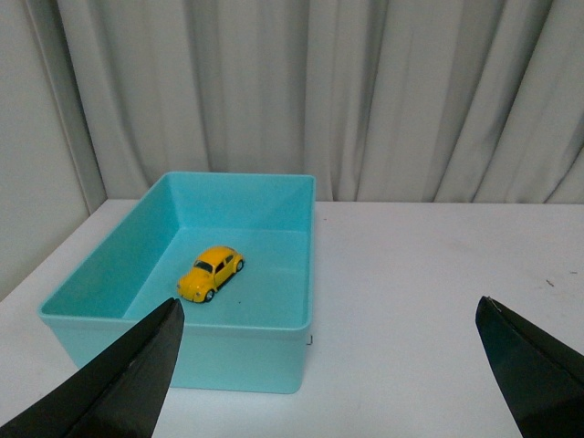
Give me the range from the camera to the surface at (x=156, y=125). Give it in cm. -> 61.1 centimetres
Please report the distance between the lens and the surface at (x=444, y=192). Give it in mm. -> 670 millimetres
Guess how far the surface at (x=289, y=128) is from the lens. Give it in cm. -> 60.8 centimetres
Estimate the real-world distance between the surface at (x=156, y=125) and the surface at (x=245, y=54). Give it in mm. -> 193 millimetres
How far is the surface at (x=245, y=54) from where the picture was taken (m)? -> 0.548 metres
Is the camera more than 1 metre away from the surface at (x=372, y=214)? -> nope
